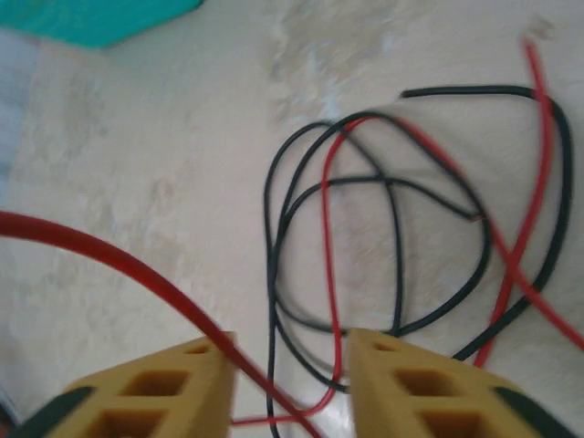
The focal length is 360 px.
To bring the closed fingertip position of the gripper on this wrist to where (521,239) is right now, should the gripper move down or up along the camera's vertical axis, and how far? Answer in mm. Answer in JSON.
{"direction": "up", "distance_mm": 26}

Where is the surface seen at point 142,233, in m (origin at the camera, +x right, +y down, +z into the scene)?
(-0.115, 0.013, 0.281)

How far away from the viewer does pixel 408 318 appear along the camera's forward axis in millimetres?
149

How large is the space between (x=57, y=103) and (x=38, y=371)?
31.1 cm

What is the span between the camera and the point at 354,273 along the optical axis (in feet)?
0.547

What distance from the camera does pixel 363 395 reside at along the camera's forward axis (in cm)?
7.0

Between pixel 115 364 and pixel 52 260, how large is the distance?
0.170 m

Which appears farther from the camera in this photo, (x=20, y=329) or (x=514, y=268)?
(x=20, y=329)

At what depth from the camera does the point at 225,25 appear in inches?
10.11

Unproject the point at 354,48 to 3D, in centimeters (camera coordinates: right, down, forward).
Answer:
(3.4, -8.7, 18.6)

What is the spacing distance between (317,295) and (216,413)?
113 mm

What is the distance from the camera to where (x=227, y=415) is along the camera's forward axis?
0.251 ft

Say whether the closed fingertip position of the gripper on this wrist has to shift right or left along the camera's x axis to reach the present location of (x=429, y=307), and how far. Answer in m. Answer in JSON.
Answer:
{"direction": "right", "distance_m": 0.056}

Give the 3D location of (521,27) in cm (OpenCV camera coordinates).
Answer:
(9.1, -7.4, 14.0)

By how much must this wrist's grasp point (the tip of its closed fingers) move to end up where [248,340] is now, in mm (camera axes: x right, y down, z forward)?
(-23, 35, 105)

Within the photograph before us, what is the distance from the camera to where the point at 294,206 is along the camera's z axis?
0.629ft

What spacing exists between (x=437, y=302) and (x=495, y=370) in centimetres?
3.0

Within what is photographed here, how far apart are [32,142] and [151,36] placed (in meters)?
0.278

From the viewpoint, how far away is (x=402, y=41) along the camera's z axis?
17.0 cm

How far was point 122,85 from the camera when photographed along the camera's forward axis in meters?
0.342

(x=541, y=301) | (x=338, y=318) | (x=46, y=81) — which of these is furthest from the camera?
(x=46, y=81)

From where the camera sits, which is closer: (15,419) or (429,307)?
(429,307)

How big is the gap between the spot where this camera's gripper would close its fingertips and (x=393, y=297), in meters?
0.074

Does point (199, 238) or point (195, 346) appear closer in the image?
point (195, 346)

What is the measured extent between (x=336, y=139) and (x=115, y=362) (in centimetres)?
23.9

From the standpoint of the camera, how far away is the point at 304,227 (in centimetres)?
18.8

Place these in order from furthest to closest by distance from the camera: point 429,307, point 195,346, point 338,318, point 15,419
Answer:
1. point 15,419
2. point 338,318
3. point 429,307
4. point 195,346
